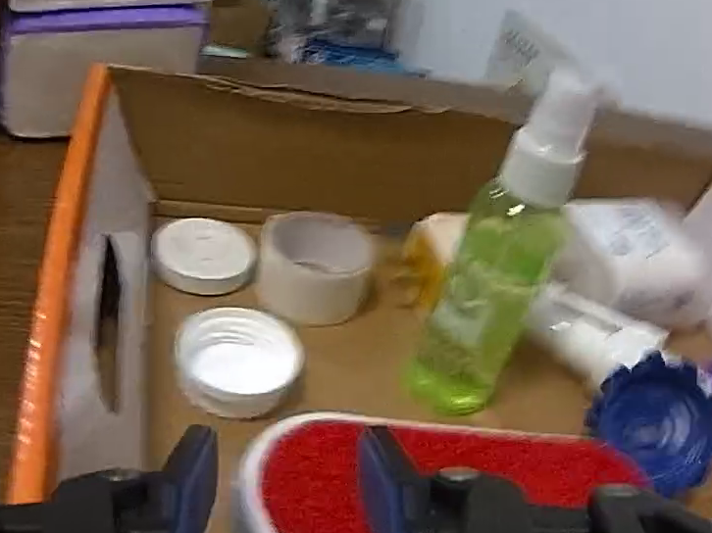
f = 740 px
**Suppose a robot drags the box located at (45, 53) a little to the left. Relative to the image, is that toward the centre or away from the centre?**
away from the centre

**Is the left half of the image free of the spray bottle located at (514, 234)?**
yes

**After a horizontal flip of this frame, like a selfie preview, where would the spray bottle located at (514, 234) appear: left or right?**
left

